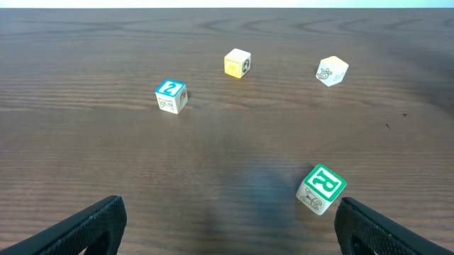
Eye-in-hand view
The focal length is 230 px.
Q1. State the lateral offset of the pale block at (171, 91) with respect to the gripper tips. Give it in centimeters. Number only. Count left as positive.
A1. 7.2

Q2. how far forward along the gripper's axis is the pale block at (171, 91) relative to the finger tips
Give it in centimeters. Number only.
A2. 20.7

